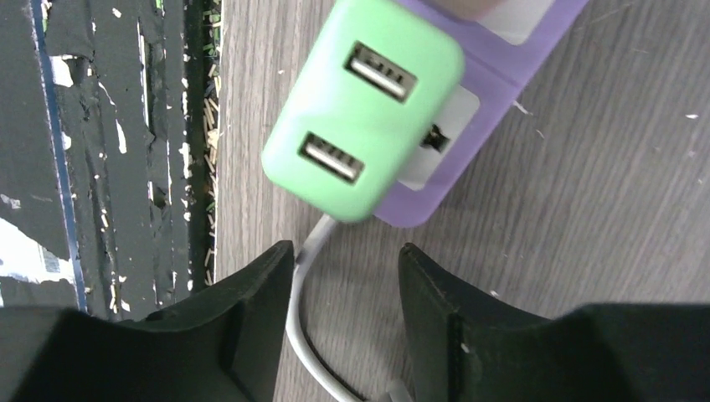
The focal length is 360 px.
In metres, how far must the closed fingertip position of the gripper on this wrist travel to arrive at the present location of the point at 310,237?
0.02

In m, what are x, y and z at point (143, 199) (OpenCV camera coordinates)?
(-0.094, -0.003, 0.164)

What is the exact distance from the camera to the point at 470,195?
0.473 ft

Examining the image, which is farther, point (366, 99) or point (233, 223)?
point (233, 223)

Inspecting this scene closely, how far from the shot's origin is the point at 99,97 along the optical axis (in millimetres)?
149

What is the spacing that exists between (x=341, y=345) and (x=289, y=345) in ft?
0.09

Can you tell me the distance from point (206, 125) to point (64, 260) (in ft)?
0.35

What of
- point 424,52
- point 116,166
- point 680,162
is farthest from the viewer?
point 116,166

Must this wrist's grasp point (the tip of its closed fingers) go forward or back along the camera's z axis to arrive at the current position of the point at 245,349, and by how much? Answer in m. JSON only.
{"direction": "back", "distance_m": 0.067}

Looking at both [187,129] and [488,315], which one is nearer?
[488,315]

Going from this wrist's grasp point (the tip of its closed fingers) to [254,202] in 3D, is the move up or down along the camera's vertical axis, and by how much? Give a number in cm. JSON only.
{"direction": "up", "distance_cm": 1.9}

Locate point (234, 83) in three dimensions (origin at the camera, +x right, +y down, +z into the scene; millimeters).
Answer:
(-46, -48, 142)

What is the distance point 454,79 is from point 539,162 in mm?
92

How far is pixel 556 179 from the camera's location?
13.8cm

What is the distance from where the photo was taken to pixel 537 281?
0.15 metres

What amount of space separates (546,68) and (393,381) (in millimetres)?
154

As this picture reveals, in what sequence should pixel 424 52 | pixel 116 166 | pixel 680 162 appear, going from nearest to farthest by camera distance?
pixel 424 52
pixel 680 162
pixel 116 166

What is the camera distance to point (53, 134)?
156 mm

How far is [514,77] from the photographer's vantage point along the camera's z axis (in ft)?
0.33

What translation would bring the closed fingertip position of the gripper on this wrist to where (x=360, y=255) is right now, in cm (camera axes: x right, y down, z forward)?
(0.7, 0.4, 1.0)

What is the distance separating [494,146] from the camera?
5.38 inches

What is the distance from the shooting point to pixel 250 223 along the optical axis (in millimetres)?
161

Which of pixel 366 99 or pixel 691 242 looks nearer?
pixel 366 99

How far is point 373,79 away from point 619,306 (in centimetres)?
4.8

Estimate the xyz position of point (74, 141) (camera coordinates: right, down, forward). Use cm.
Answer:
(-12.1, -2.8, 15.7)

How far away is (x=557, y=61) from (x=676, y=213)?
75 mm

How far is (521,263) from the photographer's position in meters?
0.15
